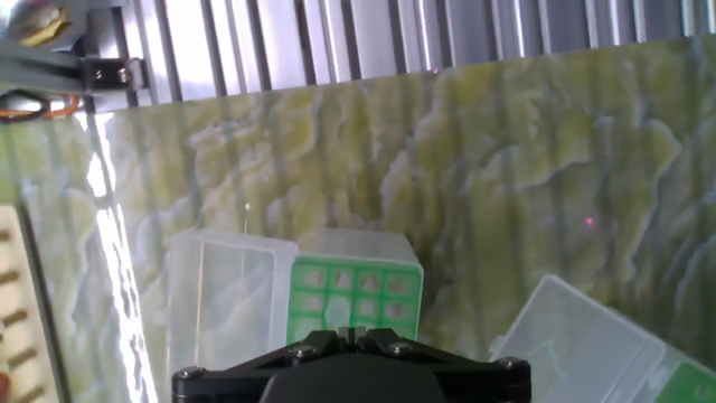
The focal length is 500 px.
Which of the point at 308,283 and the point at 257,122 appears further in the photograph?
the point at 257,122

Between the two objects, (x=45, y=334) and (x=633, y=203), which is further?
(x=45, y=334)

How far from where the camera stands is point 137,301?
46.7cm

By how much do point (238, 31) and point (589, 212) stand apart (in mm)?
341

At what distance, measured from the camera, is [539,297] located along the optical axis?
1.468 ft

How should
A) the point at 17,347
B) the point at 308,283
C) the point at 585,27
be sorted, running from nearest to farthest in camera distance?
the point at 308,283 < the point at 585,27 < the point at 17,347

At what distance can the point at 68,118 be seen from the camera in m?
0.450

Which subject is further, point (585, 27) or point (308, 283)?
point (585, 27)

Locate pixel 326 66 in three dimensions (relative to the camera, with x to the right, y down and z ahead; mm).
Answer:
(-30, -113, 438)

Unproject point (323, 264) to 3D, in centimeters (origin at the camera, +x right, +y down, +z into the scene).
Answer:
(-2.4, 4.3, 32.0)

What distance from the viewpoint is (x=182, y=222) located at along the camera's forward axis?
456 mm

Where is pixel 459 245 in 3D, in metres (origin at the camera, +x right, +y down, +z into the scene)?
(0.087, 0.044, 0.449)

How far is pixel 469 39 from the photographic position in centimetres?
43.2

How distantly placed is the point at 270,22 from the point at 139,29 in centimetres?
11.4

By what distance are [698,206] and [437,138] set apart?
23.1 centimetres

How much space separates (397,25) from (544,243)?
228mm

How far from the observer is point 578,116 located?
17.03 inches

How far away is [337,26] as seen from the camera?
0.435 m

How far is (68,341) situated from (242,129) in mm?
259

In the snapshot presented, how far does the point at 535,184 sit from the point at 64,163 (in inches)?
16.43

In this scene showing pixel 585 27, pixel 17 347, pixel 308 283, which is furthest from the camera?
pixel 17 347

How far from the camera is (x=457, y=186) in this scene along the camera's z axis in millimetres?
443

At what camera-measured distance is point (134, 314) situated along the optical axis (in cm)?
46.8
